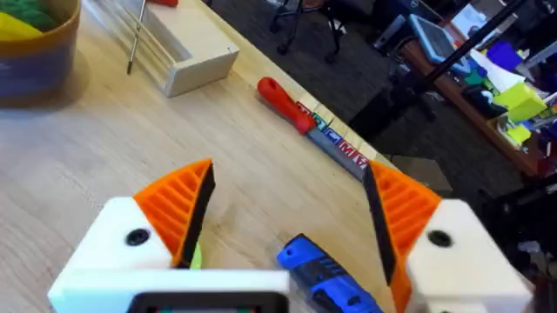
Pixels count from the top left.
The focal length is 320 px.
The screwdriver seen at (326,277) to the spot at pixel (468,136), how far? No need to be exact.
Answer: About 316 centimeters.
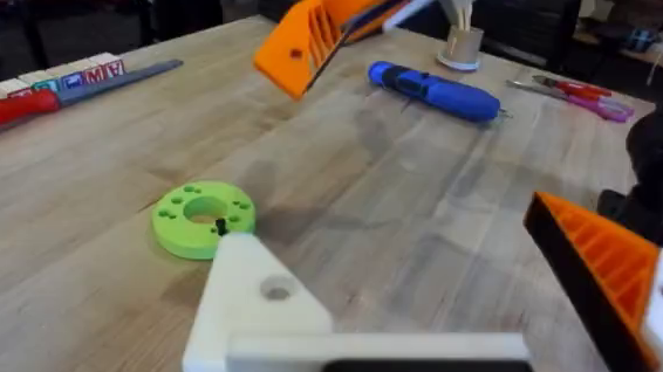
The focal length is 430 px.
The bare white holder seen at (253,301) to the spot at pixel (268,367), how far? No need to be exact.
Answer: About 2 centimeters.
